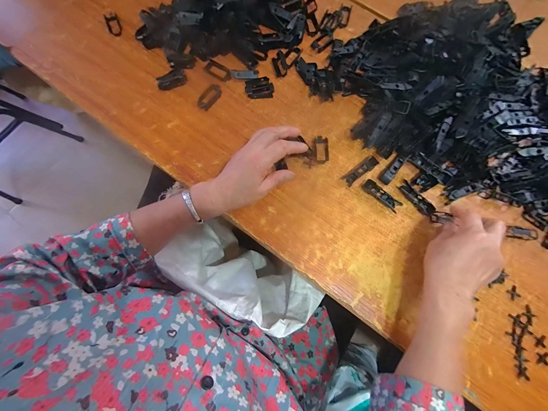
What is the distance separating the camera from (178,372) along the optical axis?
0.230 m

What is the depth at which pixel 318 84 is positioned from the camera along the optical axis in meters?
0.431

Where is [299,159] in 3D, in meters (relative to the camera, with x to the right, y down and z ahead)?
(0.044, -0.080, 0.406)

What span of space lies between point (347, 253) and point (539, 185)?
0.332 metres

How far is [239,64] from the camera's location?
452 mm

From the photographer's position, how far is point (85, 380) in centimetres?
18.2

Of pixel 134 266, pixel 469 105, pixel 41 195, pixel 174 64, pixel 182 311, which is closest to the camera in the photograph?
pixel 182 311

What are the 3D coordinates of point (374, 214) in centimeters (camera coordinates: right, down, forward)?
(16.4, 1.5, 38.8)

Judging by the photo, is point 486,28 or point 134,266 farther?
point 486,28

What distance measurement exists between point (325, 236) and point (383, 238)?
0.302 ft

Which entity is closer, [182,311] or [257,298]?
[182,311]

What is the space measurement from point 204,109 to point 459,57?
440mm

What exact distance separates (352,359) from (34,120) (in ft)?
4.646

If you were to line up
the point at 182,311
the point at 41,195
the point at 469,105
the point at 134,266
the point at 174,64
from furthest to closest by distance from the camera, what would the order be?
the point at 41,195
the point at 174,64
the point at 469,105
the point at 134,266
the point at 182,311

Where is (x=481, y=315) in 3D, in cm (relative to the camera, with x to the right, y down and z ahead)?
(31.0, 16.5, 35.4)

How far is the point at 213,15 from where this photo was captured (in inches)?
17.27

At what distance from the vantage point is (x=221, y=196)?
323 mm

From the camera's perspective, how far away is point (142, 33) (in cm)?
44.6

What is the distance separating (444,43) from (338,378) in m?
0.741

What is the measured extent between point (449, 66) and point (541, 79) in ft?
0.690

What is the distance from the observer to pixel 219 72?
17.48 inches

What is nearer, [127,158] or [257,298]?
[257,298]

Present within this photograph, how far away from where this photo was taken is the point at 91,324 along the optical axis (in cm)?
21.5
